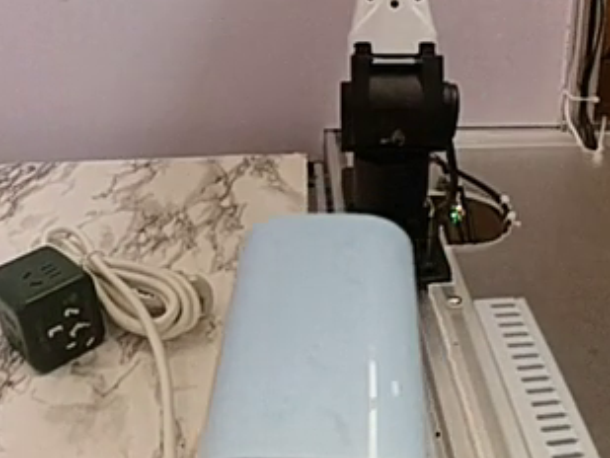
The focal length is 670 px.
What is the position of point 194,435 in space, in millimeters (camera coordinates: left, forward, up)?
(62, 361, -116)

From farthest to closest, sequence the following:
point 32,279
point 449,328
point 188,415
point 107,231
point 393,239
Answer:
point 107,231
point 449,328
point 32,279
point 188,415
point 393,239

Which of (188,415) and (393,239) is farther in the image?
(188,415)

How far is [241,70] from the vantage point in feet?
2.34

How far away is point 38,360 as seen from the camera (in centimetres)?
39.7

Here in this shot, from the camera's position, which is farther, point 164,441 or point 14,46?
point 14,46

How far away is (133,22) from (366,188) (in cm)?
35.2

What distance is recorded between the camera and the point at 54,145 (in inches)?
29.62

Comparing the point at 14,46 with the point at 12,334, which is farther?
the point at 14,46

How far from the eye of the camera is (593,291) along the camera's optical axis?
462 mm

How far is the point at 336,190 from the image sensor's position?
0.62 metres

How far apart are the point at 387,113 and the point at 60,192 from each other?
1.162 ft

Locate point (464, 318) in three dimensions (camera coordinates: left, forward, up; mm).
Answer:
(-109, 445, -62)

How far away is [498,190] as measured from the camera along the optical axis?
2.000ft

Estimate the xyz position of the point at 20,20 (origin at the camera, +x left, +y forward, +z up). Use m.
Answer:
(0.321, 0.680, 0.231)

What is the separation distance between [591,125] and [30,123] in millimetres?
653

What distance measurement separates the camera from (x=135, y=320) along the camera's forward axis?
1.372ft

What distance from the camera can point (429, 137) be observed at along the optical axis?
46.6cm

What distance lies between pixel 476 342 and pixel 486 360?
0.061 ft

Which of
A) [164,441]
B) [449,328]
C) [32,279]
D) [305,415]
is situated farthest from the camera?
[449,328]

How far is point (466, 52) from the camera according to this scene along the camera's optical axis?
2.316 ft

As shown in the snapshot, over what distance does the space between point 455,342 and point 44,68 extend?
0.55 meters

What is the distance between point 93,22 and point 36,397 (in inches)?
17.74
